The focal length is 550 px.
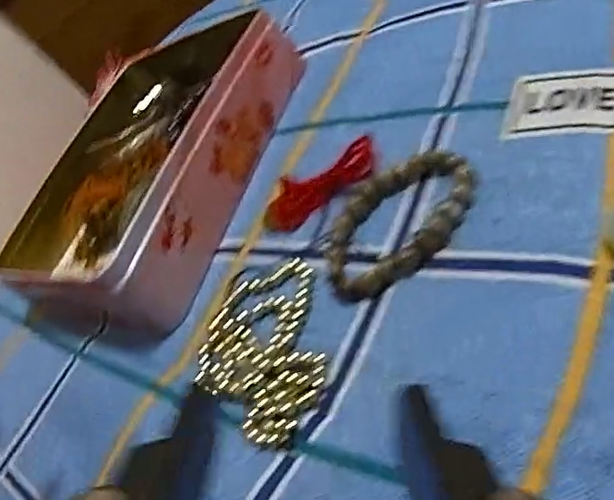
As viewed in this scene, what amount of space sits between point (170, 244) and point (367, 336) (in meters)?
0.11

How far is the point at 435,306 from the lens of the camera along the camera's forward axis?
178 mm

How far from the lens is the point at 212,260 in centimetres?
26.2

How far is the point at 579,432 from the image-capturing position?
0.406ft

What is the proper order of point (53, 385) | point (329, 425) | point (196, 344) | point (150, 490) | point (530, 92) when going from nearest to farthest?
point (150, 490) → point (329, 425) → point (530, 92) → point (196, 344) → point (53, 385)

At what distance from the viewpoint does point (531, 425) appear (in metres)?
0.13

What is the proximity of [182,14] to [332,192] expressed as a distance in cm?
119.1

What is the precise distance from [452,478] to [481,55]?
8.28 inches

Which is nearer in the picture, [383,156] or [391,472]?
[391,472]

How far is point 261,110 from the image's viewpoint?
294mm

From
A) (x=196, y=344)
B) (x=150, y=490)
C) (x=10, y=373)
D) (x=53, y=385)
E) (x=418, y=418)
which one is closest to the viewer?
(x=150, y=490)

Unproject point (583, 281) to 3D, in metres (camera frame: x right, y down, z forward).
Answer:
(0.084, 0.009, 0.152)

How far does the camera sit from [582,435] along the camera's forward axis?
0.12 m

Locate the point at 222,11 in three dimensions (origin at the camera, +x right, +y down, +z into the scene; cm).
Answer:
(-7.6, -21.5, 45.7)

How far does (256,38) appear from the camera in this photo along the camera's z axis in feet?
0.96

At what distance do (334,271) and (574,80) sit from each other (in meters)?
0.12

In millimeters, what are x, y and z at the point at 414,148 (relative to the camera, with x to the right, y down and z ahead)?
(46, -44, 229)

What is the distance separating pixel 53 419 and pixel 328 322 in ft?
0.51

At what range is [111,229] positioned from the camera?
315 millimetres

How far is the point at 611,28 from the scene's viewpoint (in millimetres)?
197

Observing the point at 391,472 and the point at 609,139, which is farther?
the point at 609,139

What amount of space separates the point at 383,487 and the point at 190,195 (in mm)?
162
